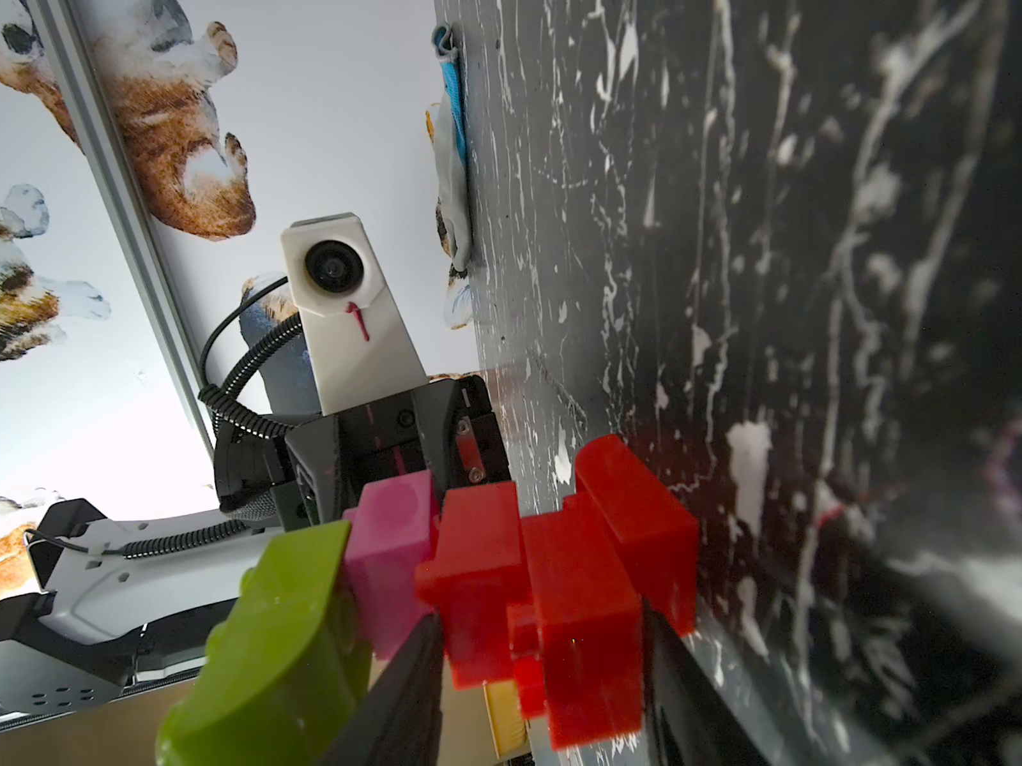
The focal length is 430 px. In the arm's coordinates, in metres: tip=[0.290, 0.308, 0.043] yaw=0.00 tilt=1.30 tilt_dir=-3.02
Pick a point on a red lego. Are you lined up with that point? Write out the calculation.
Red lego: at (654, 528)
Where the gripper would land, going straight down: (549, 634)
Offset right in the image ≈ -0.004 m
Offset up in the image ≈ 0.021 m
Image right, in the arm's axes = (cos(yaw), sin(yaw)) = (cos(0.00), sin(0.00)) = (1.000, 0.000)
Image up, in the arm's axes = (-sin(yaw), cos(yaw)) = (0.000, 1.000)
Move = offset right · image right + offset up · image up = -0.004 · (1.000, 0.000) + 0.021 · (0.000, 1.000) = (-0.004, 0.021) m
New position = tip + move = (0.290, 0.308) + (-0.004, 0.021) = (0.286, 0.329) m
Distance to move = √((-0.004)² + 0.021²) = 0.021 m
Lined up (within 0.02 m)? 0.021 ≥ 0.02, so no
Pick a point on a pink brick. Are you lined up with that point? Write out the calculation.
Pink brick: at (394, 512)
Where the gripper would land, going straight down: (549, 634)
Offset right in the image ≈ -0.032 m
Offset up in the image ≈ 0.012 m
Image right, in the arm's axes = (cos(yaw), sin(yaw)) = (cos(0.00), sin(0.00)) = (1.000, 0.000)
Image up, in the arm's axes = (-sin(yaw), cos(yaw)) = (0.000, 1.000)
Move = offset right · image right + offset up · image up = -0.032 · (1.000, 0.000) + 0.012 · (0.000, 1.000) = (-0.032, 0.012) m
New position = tip + move = (0.290, 0.308) + (-0.032, 0.012) = (0.258, 0.320) m
Distance to move = √((-0.032)² + 0.012²) = 0.034 m
Lined up (within 0.02 m)? 0.034 ≥ 0.02, so no
